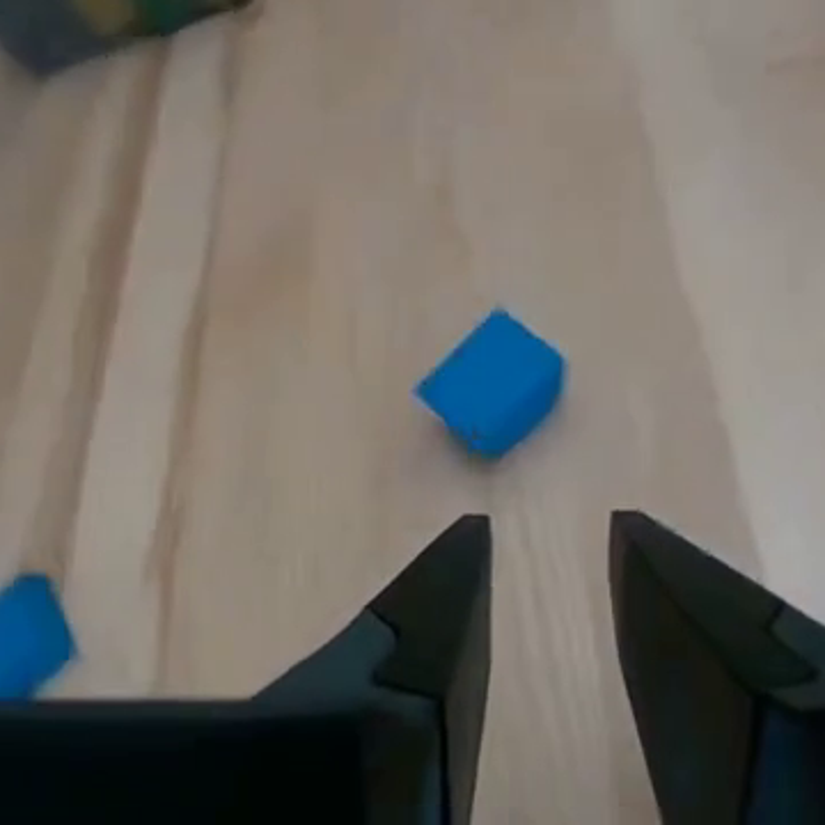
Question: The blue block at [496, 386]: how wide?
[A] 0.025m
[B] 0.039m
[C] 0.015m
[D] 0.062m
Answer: [B]

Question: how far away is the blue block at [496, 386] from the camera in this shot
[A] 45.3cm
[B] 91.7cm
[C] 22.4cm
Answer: [C]

